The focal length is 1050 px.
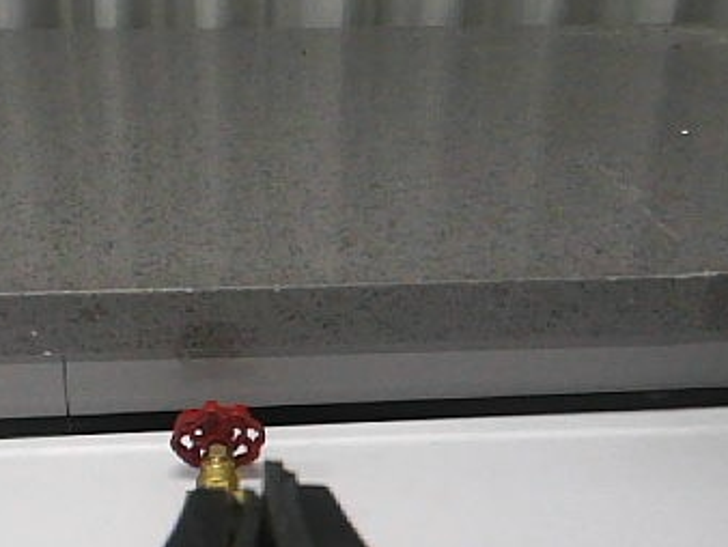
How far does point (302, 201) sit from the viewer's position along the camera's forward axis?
69.9 centimetres

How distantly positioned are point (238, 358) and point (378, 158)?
233mm

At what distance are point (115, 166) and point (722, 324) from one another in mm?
411

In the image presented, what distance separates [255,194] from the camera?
2.308ft

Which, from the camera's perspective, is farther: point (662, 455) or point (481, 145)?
point (481, 145)

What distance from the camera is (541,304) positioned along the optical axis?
0.61m

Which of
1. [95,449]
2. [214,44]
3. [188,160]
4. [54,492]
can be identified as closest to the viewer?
[54,492]

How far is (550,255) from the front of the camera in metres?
0.63

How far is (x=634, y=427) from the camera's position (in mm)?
645

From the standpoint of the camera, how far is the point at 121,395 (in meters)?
0.60

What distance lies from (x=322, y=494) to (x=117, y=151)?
0.69 metres

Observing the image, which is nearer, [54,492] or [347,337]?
[54,492]

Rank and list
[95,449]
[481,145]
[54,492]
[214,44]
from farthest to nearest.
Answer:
[214,44]
[481,145]
[95,449]
[54,492]

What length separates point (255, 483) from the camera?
57.5 cm

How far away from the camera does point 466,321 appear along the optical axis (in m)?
0.61

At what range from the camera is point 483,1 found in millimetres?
1198

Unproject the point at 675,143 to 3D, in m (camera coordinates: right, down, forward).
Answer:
(0.230, -0.096, 0.825)

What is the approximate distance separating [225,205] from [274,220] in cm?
4.0

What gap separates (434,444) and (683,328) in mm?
157

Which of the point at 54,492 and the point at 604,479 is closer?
the point at 54,492

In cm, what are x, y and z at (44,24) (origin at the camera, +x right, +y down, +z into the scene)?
(-34.0, -26.5, 111.0)

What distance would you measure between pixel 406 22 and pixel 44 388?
72.1 centimetres

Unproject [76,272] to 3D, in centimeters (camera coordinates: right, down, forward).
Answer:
(-16.3, -0.1, 58.8)
